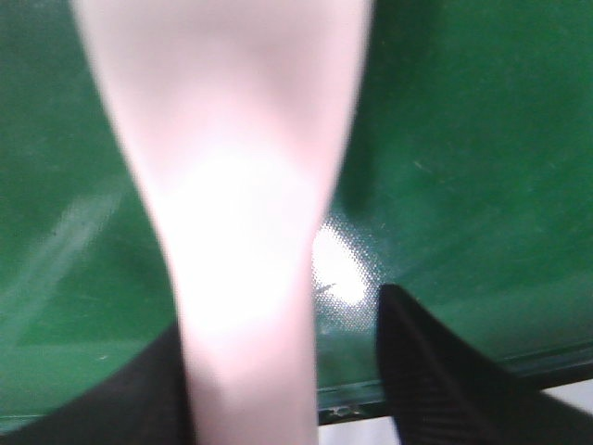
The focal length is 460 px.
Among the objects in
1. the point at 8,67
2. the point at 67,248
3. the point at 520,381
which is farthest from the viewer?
the point at 67,248

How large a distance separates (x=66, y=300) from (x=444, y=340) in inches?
5.14

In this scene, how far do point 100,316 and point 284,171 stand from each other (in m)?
0.111

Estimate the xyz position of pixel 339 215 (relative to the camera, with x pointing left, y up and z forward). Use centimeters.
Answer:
(-1.4, -0.3, 14.6)

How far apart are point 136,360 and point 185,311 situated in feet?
0.041

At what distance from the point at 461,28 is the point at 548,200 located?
0.063 metres

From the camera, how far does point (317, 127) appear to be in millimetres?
109

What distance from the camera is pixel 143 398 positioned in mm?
72

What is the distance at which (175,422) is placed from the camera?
0.081 metres

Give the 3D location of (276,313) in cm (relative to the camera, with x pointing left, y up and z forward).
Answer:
(0.4, -2.1, 9.1)

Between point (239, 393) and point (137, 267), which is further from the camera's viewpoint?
point (137, 267)

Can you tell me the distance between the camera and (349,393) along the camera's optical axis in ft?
0.607

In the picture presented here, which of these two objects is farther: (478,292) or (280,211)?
(478,292)

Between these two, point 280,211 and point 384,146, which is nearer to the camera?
point 280,211

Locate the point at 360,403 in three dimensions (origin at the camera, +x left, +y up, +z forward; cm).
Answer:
(-2.6, -7.9, 18.4)

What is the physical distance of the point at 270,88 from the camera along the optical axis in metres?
0.086

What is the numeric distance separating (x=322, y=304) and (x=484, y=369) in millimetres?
89

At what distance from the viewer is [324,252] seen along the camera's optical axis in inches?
6.03

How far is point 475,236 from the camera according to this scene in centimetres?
15.2

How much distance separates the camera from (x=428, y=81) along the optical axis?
12.5cm

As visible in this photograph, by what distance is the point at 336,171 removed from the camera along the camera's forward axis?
0.452ft

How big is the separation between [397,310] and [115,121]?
88mm

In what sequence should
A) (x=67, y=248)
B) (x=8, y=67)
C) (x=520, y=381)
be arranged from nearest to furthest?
(x=520, y=381), (x=8, y=67), (x=67, y=248)
